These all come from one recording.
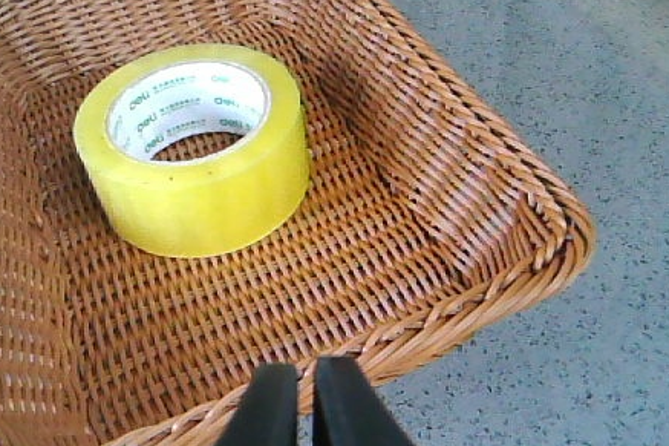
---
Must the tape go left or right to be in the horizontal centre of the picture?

Right.

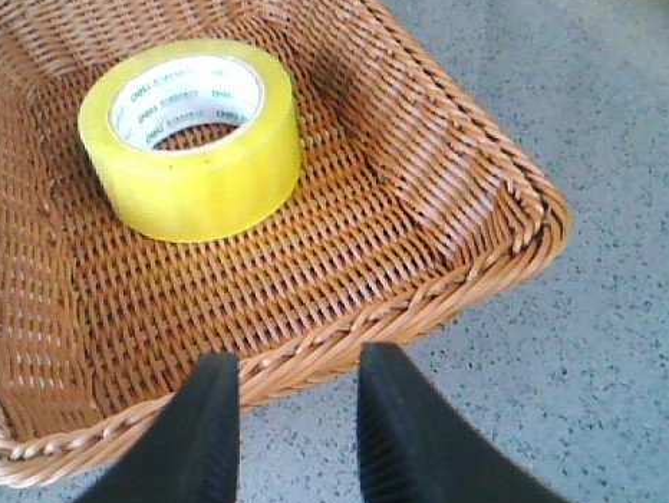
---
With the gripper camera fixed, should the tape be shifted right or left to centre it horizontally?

Right.

